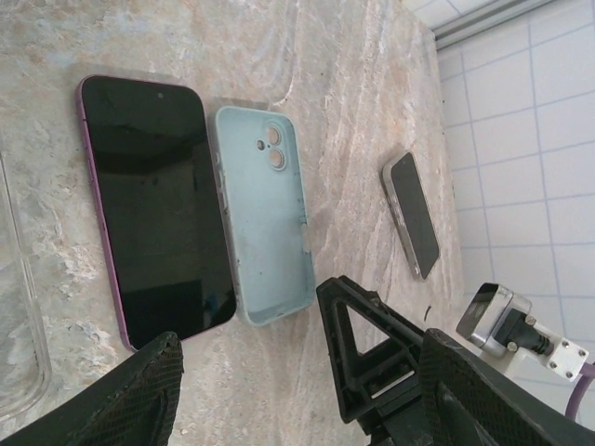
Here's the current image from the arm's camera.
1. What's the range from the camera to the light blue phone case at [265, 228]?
10.5 inches
